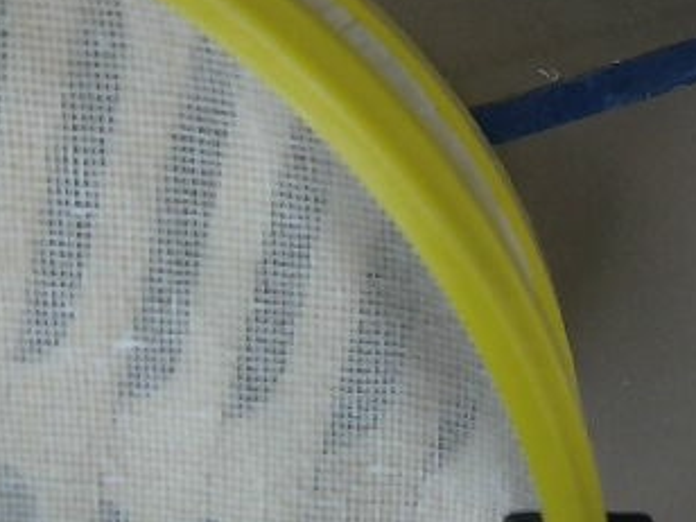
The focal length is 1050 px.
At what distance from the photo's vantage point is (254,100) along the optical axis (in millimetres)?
168

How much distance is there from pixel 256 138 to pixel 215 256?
0.84 inches

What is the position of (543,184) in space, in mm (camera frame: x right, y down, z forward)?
(45, -18, 242)

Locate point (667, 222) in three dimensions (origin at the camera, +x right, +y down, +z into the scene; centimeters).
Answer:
(7.6, -0.9, 24.2)

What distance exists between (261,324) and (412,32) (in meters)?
0.087

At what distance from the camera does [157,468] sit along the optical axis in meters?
0.189

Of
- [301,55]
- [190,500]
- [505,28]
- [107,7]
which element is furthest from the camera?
[505,28]

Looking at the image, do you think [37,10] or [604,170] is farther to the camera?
[604,170]

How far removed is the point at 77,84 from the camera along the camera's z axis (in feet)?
0.568

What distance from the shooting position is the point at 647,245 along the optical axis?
244 millimetres

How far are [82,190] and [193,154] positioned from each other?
1.9cm

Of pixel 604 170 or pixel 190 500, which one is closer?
pixel 190 500

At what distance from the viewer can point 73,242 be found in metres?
0.181

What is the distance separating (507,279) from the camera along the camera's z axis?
13.4 cm

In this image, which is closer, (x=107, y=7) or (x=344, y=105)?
(x=344, y=105)

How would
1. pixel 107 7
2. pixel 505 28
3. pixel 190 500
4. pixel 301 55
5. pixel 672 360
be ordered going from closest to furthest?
pixel 301 55
pixel 107 7
pixel 190 500
pixel 505 28
pixel 672 360

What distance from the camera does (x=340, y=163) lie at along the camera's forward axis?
167 mm

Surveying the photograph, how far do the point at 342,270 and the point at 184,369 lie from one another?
3.3 centimetres

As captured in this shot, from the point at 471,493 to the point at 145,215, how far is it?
71mm

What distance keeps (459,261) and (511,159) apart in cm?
11.3

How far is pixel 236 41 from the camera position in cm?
13.1

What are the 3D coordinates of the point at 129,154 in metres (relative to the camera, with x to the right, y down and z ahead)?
(-0.035, -0.017, 0.176)

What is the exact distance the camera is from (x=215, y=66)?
0.551 ft
